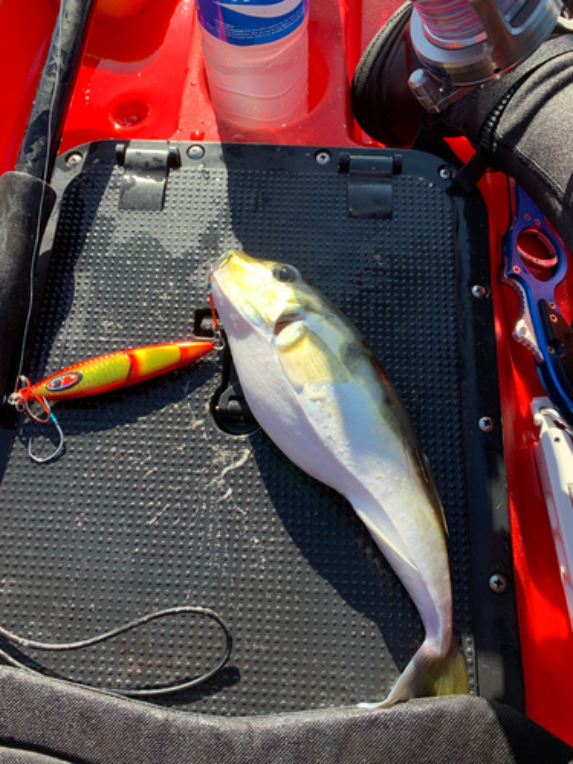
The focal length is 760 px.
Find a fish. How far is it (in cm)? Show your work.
Location: (344, 440)
Edges: (237, 251), (466, 691)
Apparent span = √((466 − 237)² + (691 − 251)²) = 496 px
Actual span ≈ 28.2 cm
Depth = focal length × actual span / apparent span = 760 × 28.2 / 496 = 43.2 cm
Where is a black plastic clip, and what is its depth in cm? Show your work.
Location: (233, 402)
Edges: (225, 343), (237, 434)
Apparent span = √((237 − 225)² + (434 − 343)²) = 92 px
Actual span ≈ 5.8 cm
Depth = focal length × actual span / apparent span = 760 × 5.8 / 92 = 47.9 cm
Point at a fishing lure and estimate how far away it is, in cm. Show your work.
Location: (104, 378)
Edges: (19, 410), (217, 336)
Apparent span = √((217 − 19)² + (410 − 336)²) = 211 px
Actual span ≈ 13.0 cm
Depth = focal length × actual span / apparent span = 760 × 13.0 / 211 = 46.8 cm
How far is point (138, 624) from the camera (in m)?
0.426
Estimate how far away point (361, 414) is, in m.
0.428
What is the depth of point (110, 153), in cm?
54.7
